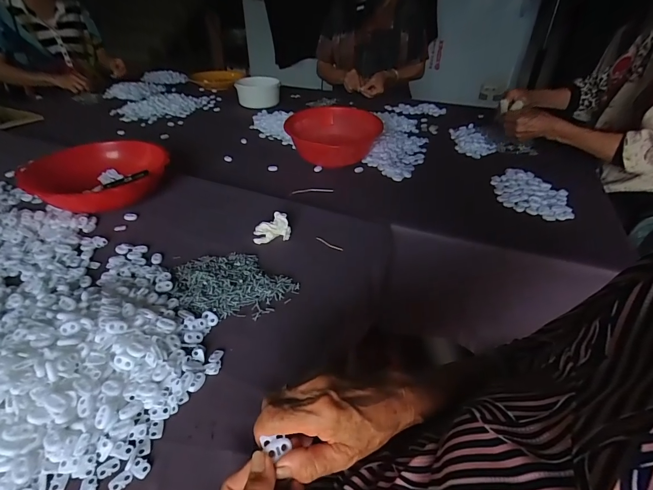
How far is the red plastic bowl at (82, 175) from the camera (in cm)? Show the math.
Opposite edges: (16, 183), (168, 162)
Real size ≈ 29.4 cm
Size in the image = √((168 - 16)² + (183 - 162)²) = 153 px
Focal length ≈ 360 px
Distance from the camera = focal length × real size / size in the image = 360 × 29.4 / 153 = 69.2 cm
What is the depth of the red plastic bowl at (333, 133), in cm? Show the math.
Opposite edges: (284, 129), (383, 129)
Real size ≈ 24.9 cm
Size in the image = 383 - 284 = 99 px
Distance from the camera = focal length × real size / size in the image = 360 × 24.9 / 99 = 90.5 cm
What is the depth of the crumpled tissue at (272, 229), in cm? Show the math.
Opposite edges: (253, 231), (291, 231)
Real size ≈ 6.4 cm
Size in the image = 291 - 253 = 38 px
Distance from the camera = focal length × real size / size in the image = 360 × 6.4 / 38 = 60.6 cm
